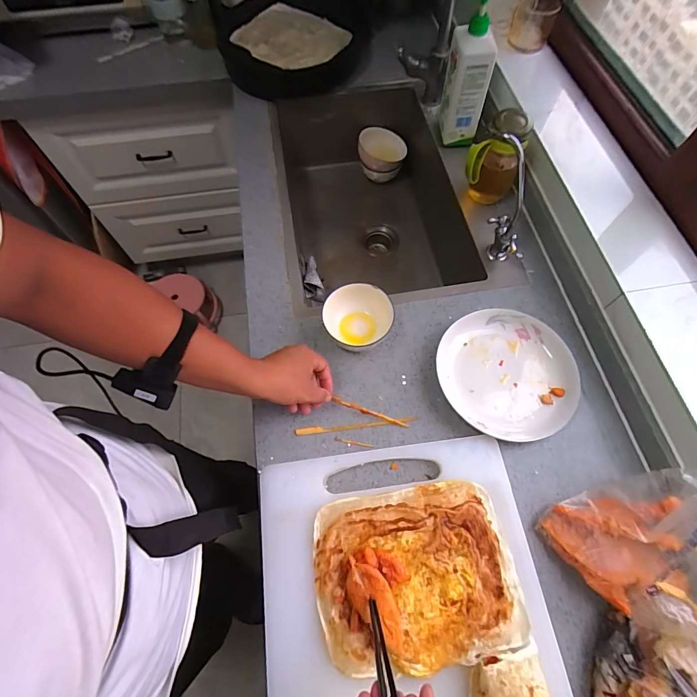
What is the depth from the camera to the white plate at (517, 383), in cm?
61.5
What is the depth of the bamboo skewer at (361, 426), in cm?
59.8
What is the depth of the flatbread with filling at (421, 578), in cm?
49.0
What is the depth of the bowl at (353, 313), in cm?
64.1
